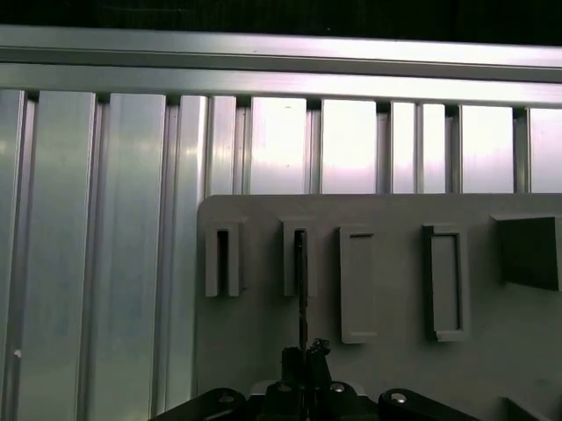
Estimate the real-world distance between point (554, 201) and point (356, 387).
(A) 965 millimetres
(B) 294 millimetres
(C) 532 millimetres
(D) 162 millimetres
(D)
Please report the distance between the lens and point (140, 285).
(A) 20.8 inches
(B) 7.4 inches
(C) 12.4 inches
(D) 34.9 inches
(B)
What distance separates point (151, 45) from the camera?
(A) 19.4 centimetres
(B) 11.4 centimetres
(A)
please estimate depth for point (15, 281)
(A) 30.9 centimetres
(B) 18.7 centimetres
(B)
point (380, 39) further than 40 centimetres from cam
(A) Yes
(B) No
(B)
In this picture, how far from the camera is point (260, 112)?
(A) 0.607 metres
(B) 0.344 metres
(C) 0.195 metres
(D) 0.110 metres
(C)
